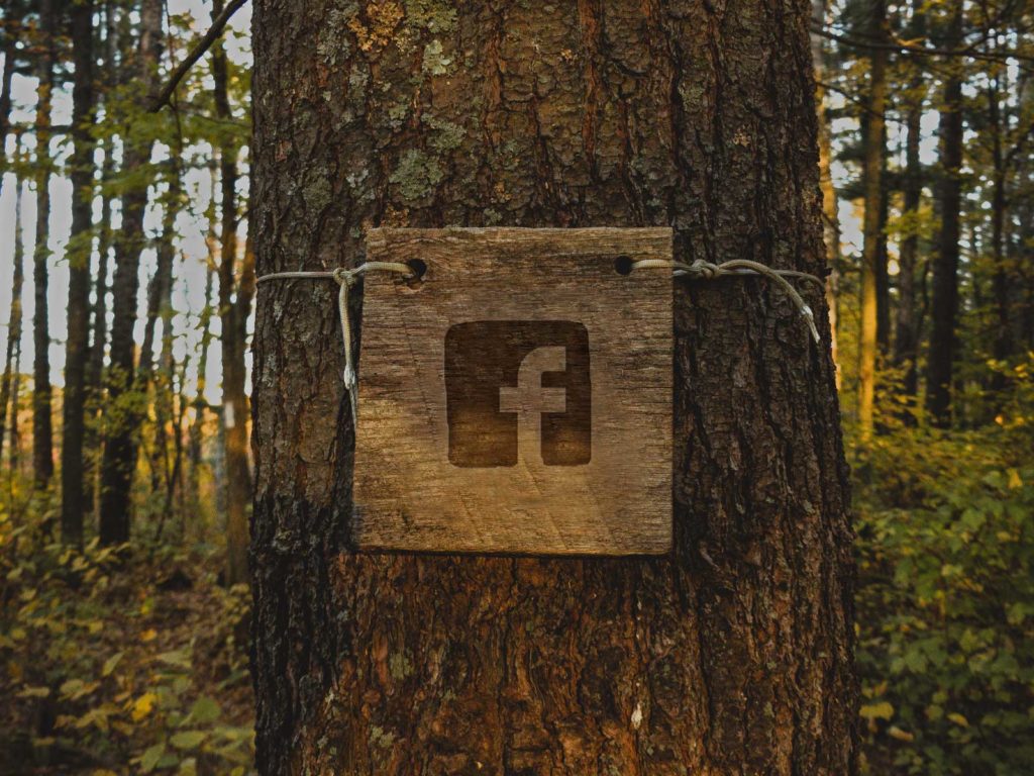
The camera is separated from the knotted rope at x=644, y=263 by 76.4 centimetres.
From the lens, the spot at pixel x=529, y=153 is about 82.1 centimetres away.
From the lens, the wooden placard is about 75.8 centimetres away.
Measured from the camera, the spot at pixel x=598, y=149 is 82.1 centimetres away.
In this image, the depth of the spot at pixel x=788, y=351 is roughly 84.7 centimetres.
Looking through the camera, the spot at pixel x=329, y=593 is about 84.0 centimetres away.
